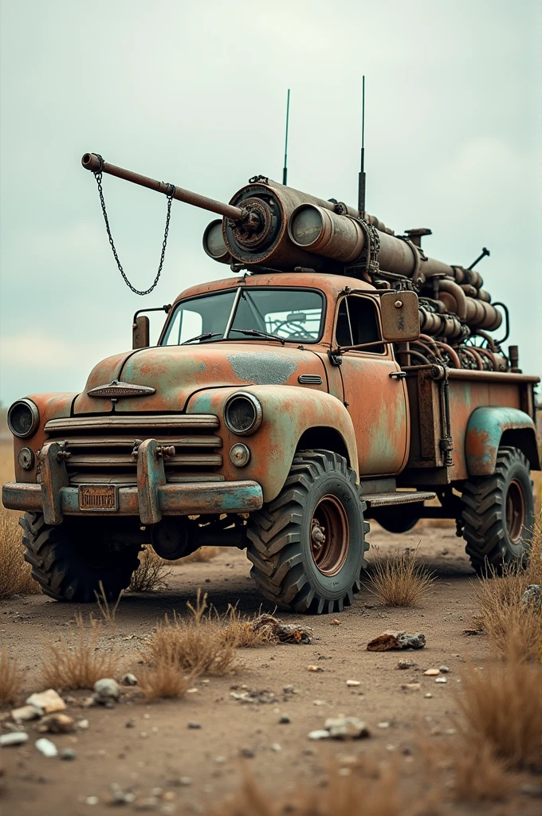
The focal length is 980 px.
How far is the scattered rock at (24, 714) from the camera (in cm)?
420.7
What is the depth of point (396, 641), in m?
5.891
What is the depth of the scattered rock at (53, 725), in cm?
403.1
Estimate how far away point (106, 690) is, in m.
4.469
